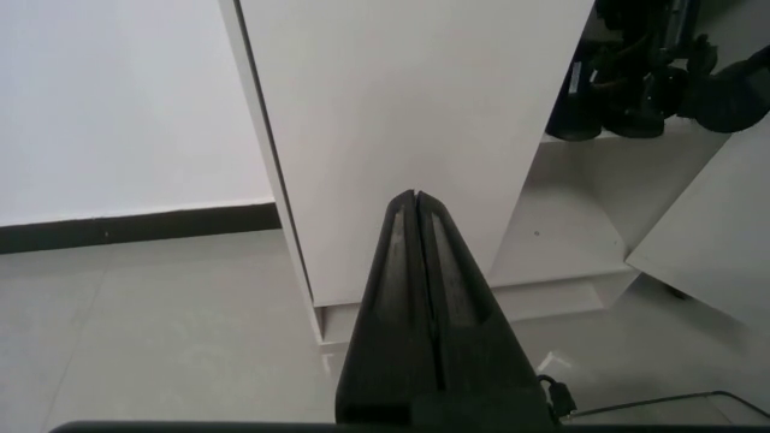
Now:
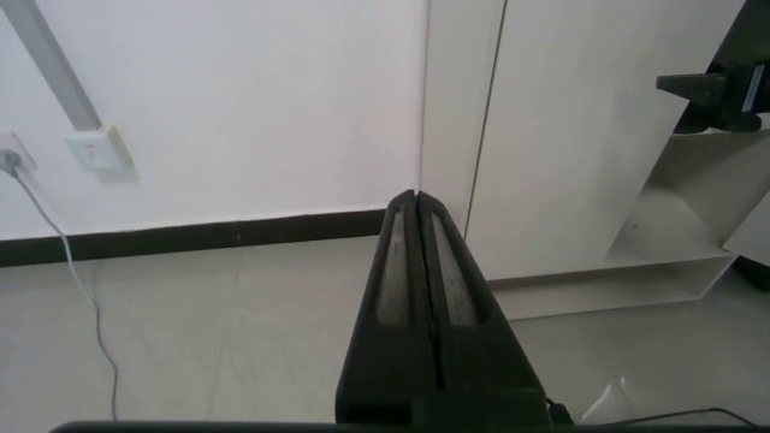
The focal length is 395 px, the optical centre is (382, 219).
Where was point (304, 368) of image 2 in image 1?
[157, 387]
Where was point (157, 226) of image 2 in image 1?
[3, 223]
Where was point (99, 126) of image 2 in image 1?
out of view
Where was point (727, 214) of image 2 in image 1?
[637, 224]
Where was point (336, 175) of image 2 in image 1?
[199, 167]
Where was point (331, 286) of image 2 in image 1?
[202, 291]
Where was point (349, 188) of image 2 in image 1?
[220, 181]
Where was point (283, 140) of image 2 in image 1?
[122, 129]
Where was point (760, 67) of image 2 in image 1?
moved
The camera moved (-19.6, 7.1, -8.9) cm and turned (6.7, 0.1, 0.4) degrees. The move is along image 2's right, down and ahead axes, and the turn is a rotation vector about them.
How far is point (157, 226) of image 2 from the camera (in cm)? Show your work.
In image 1: (3, 223)
Lens distortion: small
Corrected for the turn = (3, 223) rotated by (-6.7, -0.1, -0.4) degrees = (-1, 272)
Parallax in x = -1 - 157 = -158 px
Pixels from centre = -1 - 382 = -383 px
Depth = (focal length * move right - pixels from centre * move ahead) / parallax = (395 * (-19.6) - (-383) * (-8.9)) / (-158) = (-7742 - 3408.7) / (-158) = -11150.7 / (-158) = 70.6 cm
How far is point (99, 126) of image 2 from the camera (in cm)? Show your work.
In image 1: out of view, so can't triangulate
Depth ~ 56.9 cm
